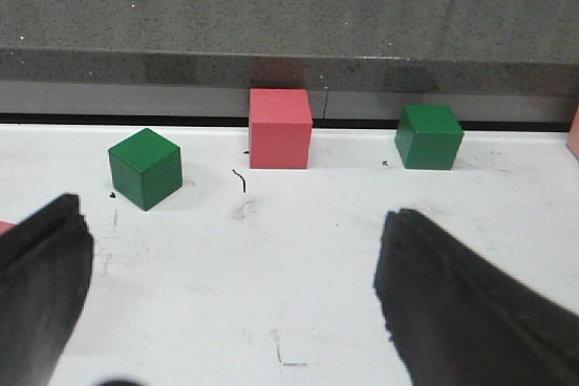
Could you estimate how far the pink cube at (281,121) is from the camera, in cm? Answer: 49.5 centimetres
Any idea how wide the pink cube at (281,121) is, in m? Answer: 0.060 metres
